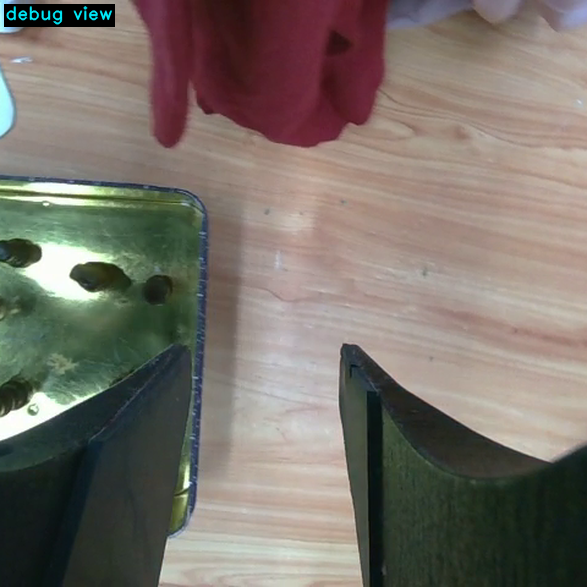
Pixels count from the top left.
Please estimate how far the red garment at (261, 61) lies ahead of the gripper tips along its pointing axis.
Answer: 0.094 meters
